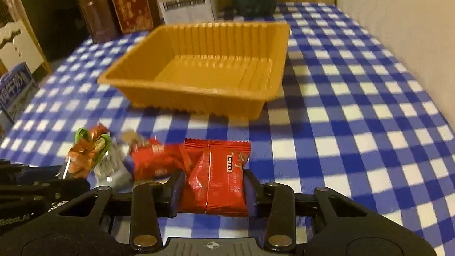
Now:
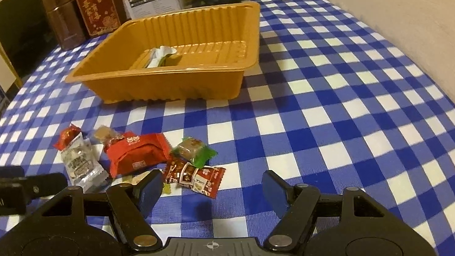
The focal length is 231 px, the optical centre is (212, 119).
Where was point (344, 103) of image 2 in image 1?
[355, 136]
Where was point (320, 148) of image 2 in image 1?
[325, 178]
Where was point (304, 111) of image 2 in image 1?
[316, 140]
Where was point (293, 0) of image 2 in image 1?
[323, 19]
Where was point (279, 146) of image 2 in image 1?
[288, 172]
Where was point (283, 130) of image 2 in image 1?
[294, 156]
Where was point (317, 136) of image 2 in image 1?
[324, 166]
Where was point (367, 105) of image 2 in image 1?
[377, 141]
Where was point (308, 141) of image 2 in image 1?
[315, 170]
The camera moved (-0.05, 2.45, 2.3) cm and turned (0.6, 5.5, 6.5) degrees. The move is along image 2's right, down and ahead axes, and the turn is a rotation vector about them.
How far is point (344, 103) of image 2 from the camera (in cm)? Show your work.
Same point in image 1: (355, 136)
Lens distortion: too large to triangulate
Estimated depth ≈ 24.6 cm
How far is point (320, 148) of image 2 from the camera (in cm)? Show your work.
Same point in image 1: (325, 178)
Lens distortion: too large to triangulate
Estimated depth ≈ 21.0 cm
